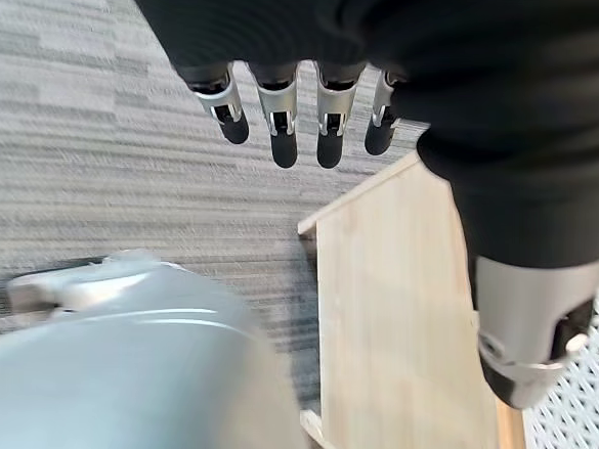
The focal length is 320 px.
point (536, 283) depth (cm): 6.7
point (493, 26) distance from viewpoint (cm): 4.3
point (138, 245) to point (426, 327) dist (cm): 44.8
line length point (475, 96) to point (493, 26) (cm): 1.1
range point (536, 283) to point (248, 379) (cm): 10.3
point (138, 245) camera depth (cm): 53.1
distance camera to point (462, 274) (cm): 30.7
